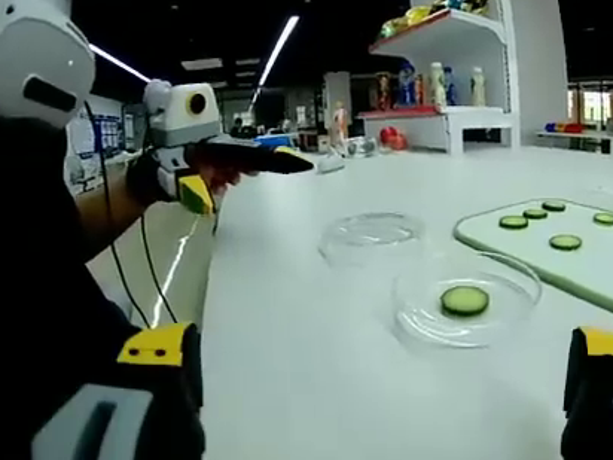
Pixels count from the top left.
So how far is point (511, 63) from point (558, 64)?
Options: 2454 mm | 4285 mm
2454 mm
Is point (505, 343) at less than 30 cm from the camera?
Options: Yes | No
Yes
